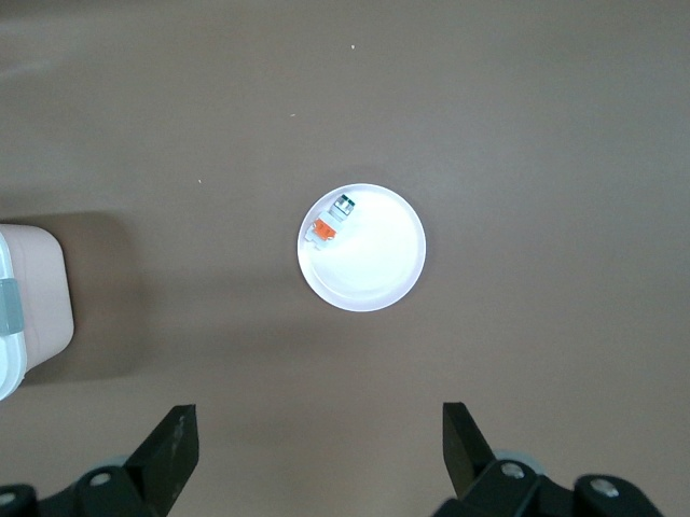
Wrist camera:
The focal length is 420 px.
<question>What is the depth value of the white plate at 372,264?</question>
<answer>24.3 in.</answer>
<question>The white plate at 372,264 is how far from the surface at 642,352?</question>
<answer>16.9 in.</answer>
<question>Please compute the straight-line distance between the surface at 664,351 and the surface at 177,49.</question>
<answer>33.4 in.</answer>
